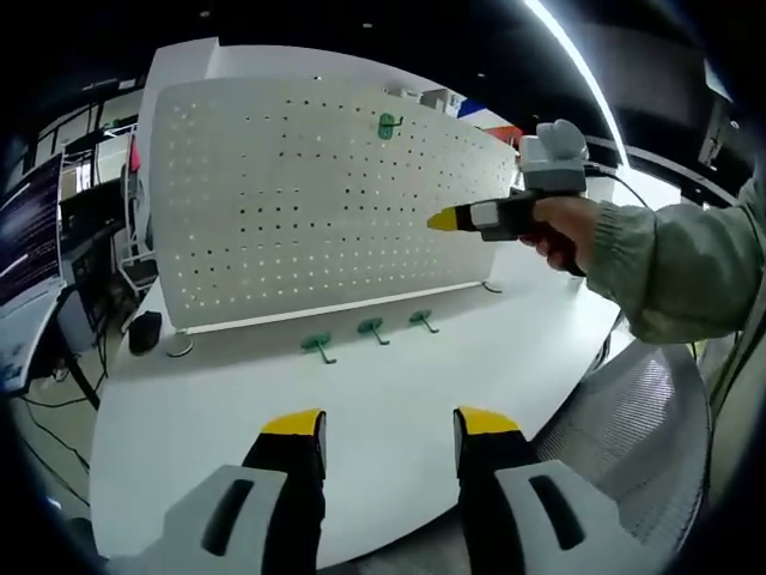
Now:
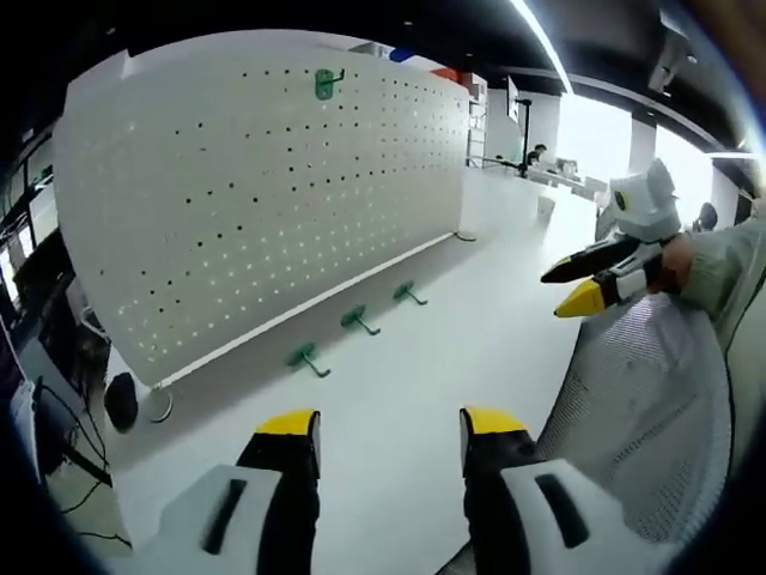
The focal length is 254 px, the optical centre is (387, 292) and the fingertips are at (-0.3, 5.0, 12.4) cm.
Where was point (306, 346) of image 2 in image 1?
[322, 336]
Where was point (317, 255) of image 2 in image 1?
[353, 268]
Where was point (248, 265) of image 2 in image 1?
[293, 258]
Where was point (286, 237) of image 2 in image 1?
[330, 246]
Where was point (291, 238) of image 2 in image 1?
[334, 248]
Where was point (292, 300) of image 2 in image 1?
[322, 299]
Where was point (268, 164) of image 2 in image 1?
[326, 181]
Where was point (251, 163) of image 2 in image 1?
[311, 177]
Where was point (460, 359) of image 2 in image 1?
[454, 382]
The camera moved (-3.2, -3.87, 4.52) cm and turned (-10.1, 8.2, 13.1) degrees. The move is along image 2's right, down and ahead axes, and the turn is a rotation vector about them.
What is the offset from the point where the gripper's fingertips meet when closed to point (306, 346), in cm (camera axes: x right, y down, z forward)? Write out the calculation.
Same point in image 1: (322, 336)
Lens distortion: small
With the camera's turn undone = (322, 336) rotated by (10.1, -8.2, -13.1) degrees = (291, 310)
Disparity in y = 310 - 346 = -36 px
Pixels from centre = 310 - 292 = 18 px
Depth = (focal length * move down - pixels from centre * move ahead) / disparity = (254 * (-3.87) - 18 * 4.52) / (-36) = (-982.98 - 81.36) / (-36) = -1064.34 / (-36) = 29.6 cm
Right of the camera ~ -10.0 cm
Down from the camera ~ 6.5 cm
Offset = (right, down, depth) - fingertips = (-10.0, 6.5, 29.6) - (-0.3, 5.0, 12.4) = (-9.7, 1.5, 17.2) cm
Between the fingers? no
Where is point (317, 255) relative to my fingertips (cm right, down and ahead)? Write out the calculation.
Same point in image 1: (353, 268)
Lens distortion: small
With the camera's turn undone = (353, 268) rotated by (10.1, -8.2, -13.1) degrees = (303, 234)
Disparity in y = 234 - 255 = -21 px
Pixels from centre = 234 - 292 = -58 px
Depth = (focal length * move down - pixels from centre * move ahead) / disparity = (254 * (-3.87) - (-58) * 4.52) / (-21) = (-982.98 - (-262.16)) / (-21) = -720.82 / (-21) = 34.3 cm
Right of the camera ~ -9.8 cm
Down from the camera ~ -5.2 cm
Offset = (right, down, depth) - fingertips = (-9.8, -5.2, 34.3) - (-0.3, 5.0, 12.4) = (-9.5, -10.2, 21.9) cm
Between the fingers? no
